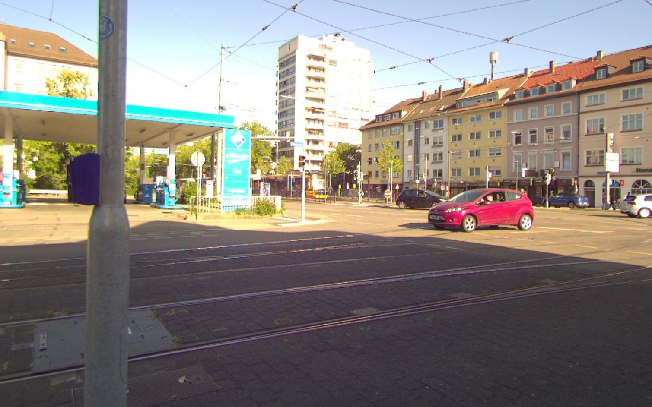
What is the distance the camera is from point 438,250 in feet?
30.7

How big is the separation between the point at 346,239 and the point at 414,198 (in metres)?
21.9

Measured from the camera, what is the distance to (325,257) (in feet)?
26.9

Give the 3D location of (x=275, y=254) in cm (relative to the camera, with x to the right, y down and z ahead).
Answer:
(-100, 96, 829)

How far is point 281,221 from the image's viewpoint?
1725 cm

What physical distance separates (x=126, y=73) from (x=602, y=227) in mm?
18369

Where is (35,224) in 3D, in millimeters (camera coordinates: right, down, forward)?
(-9704, 686, 13574)

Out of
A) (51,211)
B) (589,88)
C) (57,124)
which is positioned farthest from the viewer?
(589,88)

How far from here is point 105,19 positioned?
150 centimetres

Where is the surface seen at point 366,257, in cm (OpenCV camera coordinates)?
(77, 99, 835)

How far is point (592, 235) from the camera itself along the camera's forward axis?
45.0 feet

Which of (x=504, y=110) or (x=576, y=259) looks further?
(x=504, y=110)

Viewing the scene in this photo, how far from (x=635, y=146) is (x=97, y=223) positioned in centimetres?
5831

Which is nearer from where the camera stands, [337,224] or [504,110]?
[337,224]

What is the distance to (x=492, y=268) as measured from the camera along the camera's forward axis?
7.60 meters

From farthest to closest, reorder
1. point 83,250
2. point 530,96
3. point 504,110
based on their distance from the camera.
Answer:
1. point 504,110
2. point 530,96
3. point 83,250

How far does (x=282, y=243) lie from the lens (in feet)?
32.5

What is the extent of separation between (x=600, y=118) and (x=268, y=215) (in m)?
51.9

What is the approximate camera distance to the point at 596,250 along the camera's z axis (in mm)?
10077

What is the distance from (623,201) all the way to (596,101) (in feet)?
113

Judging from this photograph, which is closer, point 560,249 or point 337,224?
point 560,249

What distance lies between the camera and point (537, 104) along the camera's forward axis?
6120 cm

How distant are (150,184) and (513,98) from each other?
53.4 metres
